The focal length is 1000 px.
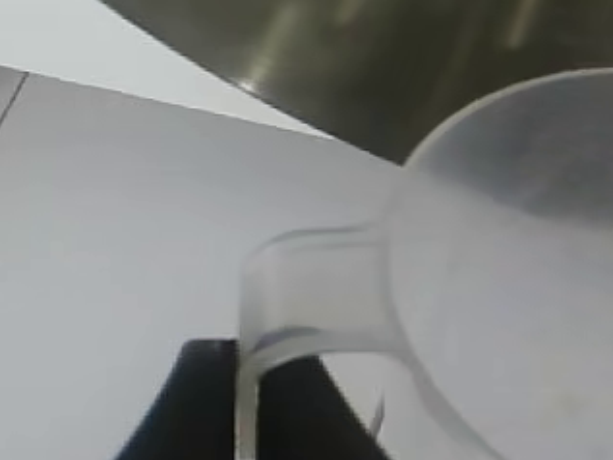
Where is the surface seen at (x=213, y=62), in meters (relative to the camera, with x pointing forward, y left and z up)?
(0.191, 0.018, 0.032)

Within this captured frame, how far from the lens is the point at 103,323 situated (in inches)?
22.72

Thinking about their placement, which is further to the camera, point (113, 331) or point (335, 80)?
point (113, 331)

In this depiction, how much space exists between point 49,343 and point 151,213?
3.87 inches

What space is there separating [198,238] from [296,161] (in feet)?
0.23

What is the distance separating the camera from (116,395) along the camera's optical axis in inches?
21.94

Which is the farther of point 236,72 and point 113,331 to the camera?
point 113,331

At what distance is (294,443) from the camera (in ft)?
0.31

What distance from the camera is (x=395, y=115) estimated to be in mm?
193

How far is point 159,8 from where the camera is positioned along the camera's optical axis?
0.18 m

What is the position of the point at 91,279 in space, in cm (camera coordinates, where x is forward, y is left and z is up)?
(59.4, 12.8, -2.9)

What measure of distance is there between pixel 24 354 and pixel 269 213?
0.584 feet

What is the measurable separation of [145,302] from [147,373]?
1.59 inches

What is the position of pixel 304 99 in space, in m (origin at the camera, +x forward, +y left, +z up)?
(0.194, 0.000, 0.026)

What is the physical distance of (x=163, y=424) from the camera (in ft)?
0.32

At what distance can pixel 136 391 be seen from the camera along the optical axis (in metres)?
0.56

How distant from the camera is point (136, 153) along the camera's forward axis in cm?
61.1

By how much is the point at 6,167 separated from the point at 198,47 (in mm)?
504

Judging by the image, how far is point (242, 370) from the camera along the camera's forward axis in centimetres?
11.1

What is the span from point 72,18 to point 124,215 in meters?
0.15
